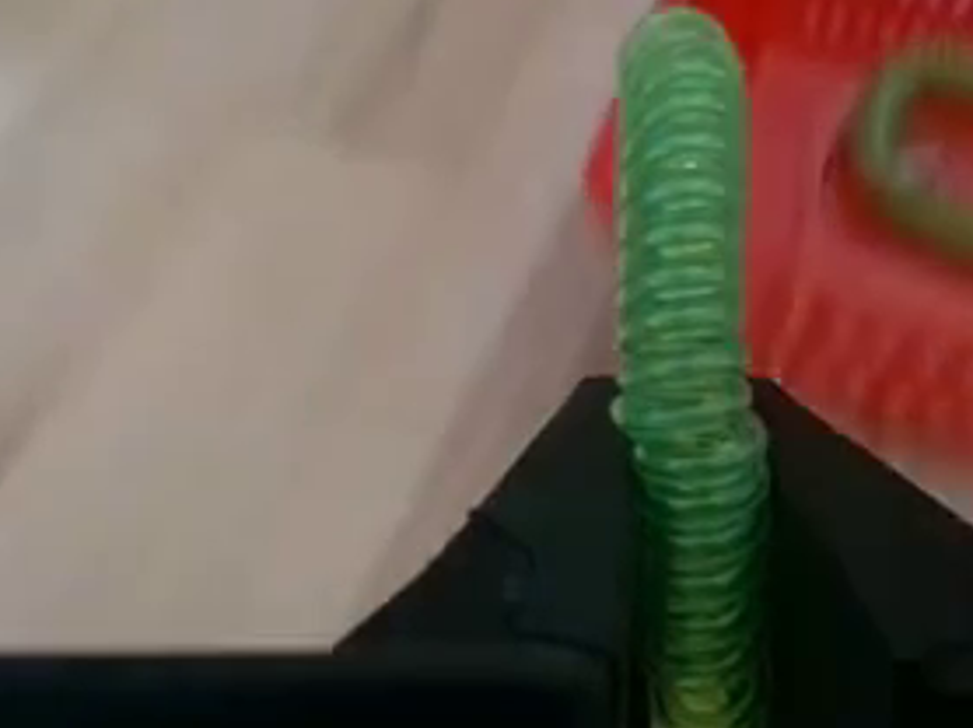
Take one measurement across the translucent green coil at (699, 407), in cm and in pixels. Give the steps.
Real span ≈ 1.1 cm
Opposite edges: (614, 413), (750, 405)
Span in pixels = √((750 - 614)² + (413 - 405)²) = 136 px
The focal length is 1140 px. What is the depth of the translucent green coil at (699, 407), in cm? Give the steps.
Depth = focal length · real span / span in pixels = 1140 · 1.1 / 136 = 9.2 cm
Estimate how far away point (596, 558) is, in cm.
6.9
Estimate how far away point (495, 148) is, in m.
0.230
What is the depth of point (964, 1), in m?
0.255
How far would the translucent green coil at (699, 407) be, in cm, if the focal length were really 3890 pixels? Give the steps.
Depth = focal length · real span / span in pixels = 3890 · 1.1 / 136 = 31.5 cm
